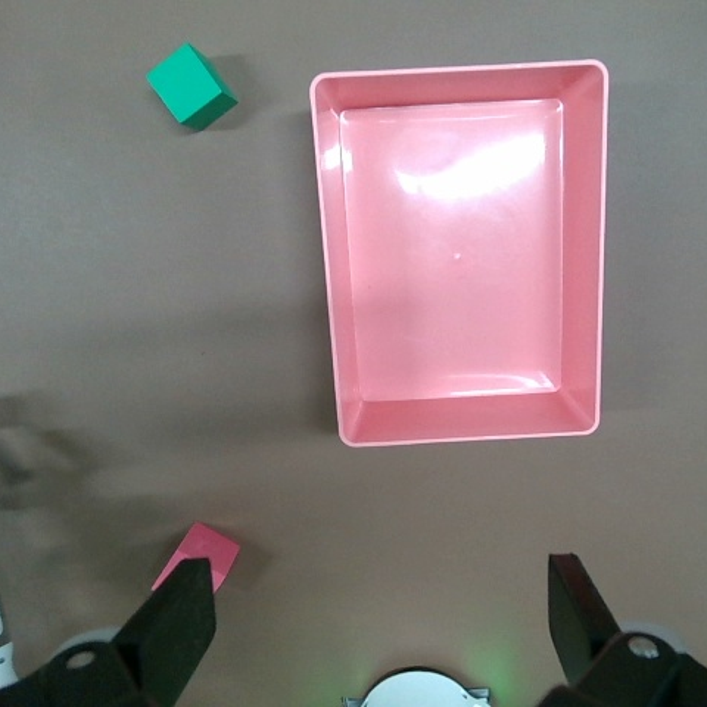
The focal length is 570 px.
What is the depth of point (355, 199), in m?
0.570
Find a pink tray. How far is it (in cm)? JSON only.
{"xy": [463, 176], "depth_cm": 56.4}
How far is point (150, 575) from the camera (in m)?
0.674
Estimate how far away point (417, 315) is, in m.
0.600
